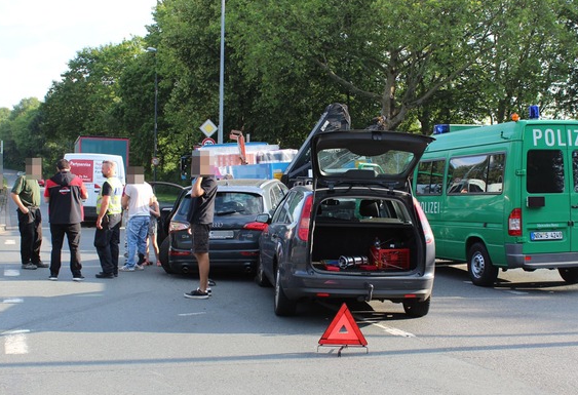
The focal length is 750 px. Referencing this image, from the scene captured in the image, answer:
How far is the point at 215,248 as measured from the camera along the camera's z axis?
1152 cm

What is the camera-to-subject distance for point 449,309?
31.1 feet

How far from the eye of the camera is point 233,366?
6275mm

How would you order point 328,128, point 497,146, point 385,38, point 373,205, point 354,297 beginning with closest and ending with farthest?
point 354,297 < point 373,205 < point 497,146 < point 328,128 < point 385,38

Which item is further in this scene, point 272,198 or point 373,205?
point 272,198

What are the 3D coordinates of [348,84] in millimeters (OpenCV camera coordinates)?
(2812, -5337, 35522)

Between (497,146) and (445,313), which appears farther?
(497,146)

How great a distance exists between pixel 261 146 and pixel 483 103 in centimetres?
1512

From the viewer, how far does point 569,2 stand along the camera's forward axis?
3140 cm

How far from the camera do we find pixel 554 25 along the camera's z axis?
98.1ft

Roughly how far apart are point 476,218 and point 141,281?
536cm

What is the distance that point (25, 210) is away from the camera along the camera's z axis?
12.2m

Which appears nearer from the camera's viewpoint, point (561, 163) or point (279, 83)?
point (561, 163)

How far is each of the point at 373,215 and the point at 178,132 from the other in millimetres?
42440

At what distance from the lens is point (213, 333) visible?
764 centimetres

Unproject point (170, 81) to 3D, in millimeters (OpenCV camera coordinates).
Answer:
(-7784, -7645, 49303)

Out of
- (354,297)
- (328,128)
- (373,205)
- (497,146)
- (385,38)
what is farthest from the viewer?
(385,38)

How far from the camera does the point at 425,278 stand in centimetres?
817

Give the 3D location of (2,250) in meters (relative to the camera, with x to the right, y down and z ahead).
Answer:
(-6.24, 1.16, 16.17)

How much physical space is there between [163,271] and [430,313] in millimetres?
5509

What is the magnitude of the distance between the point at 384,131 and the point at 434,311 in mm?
2431

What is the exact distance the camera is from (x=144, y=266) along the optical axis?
13.7 metres

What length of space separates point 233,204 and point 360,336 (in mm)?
5345
